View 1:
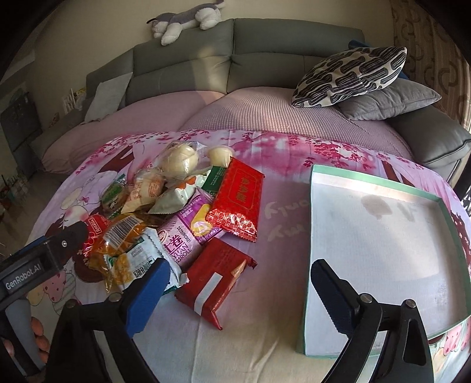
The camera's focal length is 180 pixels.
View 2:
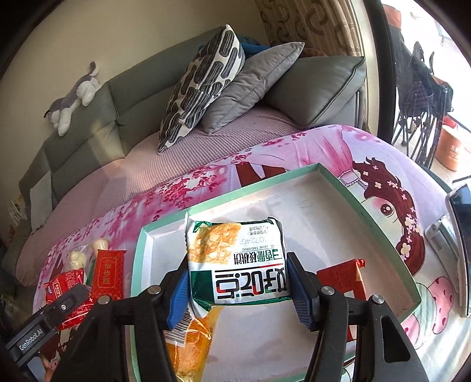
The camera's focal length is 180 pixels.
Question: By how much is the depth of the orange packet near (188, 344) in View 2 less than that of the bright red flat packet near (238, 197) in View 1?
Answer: 0.095 metres

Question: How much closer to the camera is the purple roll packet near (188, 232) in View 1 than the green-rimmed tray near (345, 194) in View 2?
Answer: 0.027 metres

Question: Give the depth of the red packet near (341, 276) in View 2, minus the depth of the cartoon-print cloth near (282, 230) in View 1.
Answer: -0.072 metres

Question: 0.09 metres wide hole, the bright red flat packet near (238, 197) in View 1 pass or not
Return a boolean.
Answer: true

